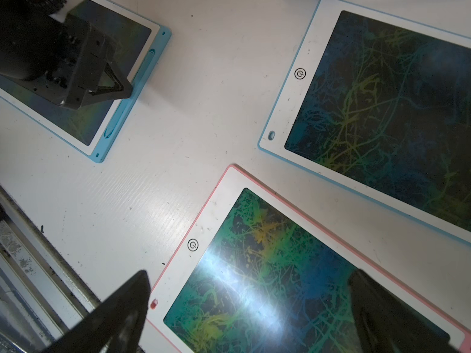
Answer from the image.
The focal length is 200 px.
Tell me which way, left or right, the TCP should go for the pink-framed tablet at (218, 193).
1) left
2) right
1
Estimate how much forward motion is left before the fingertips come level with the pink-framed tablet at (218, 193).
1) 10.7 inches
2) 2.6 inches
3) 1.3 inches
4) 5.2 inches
4
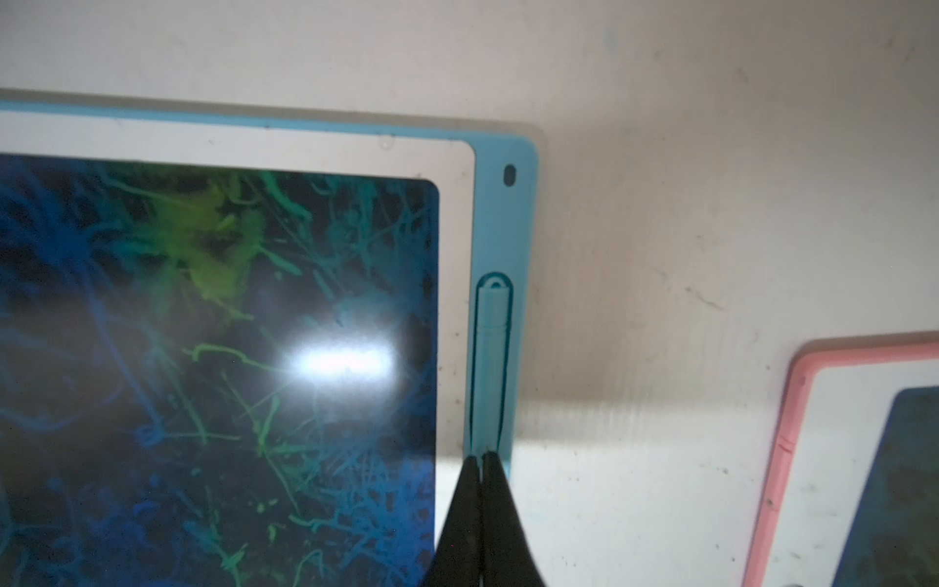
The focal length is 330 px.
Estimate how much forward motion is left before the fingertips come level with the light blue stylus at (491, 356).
0.7 inches.
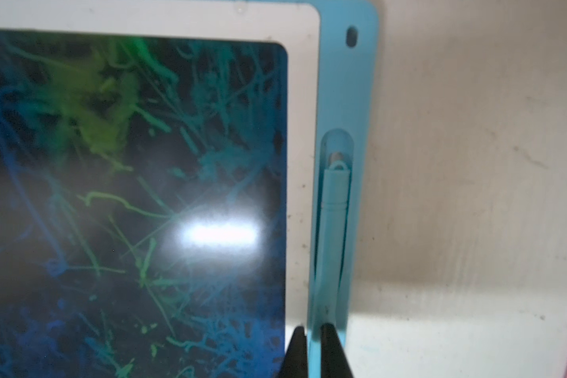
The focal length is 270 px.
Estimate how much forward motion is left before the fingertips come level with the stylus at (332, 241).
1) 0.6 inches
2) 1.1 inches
1
